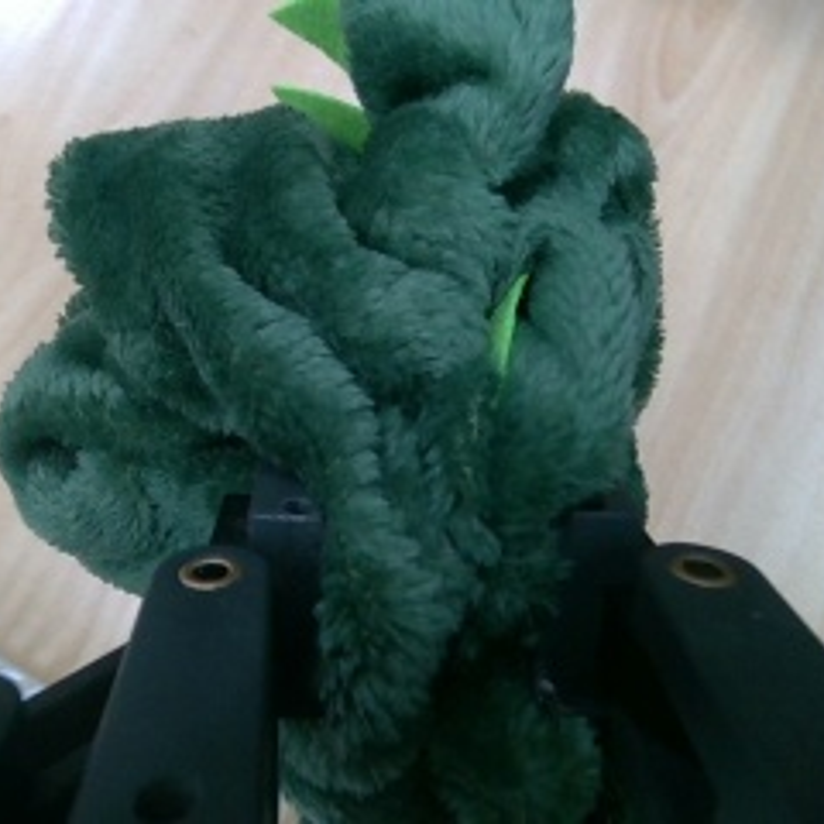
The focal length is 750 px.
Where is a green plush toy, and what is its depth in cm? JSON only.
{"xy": [362, 314], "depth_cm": 7.4}
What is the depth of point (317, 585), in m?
0.078
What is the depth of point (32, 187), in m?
0.338
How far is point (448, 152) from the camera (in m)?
0.074
